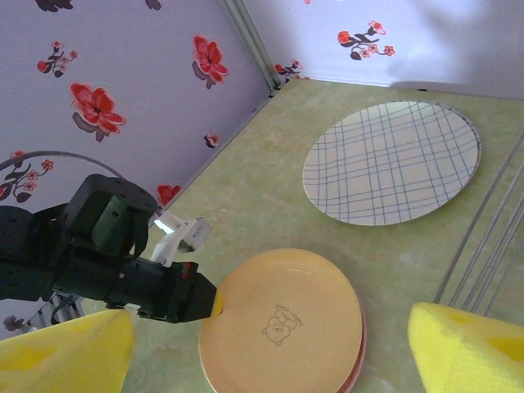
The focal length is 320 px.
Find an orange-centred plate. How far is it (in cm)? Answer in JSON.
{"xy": [286, 333], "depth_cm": 39.3}
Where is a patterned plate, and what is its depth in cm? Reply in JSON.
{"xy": [395, 160], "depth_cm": 48.4}
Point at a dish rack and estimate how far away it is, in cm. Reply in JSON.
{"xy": [486, 282], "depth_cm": 34.7}
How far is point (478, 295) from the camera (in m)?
0.344
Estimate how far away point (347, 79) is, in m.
0.679
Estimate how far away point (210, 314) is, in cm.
39.4
